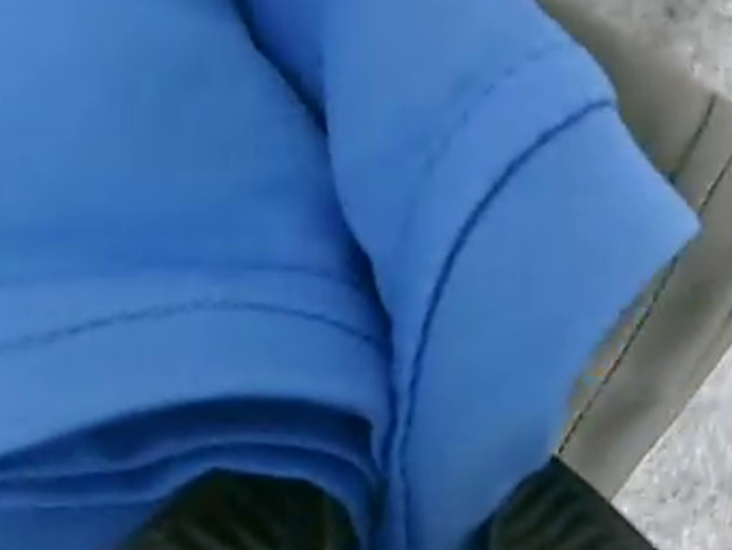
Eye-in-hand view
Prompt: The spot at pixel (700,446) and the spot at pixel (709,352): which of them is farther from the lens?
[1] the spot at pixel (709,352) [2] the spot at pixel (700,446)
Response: 2

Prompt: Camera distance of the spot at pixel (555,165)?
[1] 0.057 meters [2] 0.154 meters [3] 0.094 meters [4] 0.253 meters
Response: 3

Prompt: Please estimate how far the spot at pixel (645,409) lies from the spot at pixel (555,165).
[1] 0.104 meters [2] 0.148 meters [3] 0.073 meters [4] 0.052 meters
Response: 3

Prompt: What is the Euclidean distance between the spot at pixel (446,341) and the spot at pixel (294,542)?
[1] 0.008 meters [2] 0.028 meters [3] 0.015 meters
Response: 2

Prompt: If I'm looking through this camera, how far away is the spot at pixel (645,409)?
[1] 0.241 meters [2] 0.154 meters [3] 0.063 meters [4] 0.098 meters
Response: 2

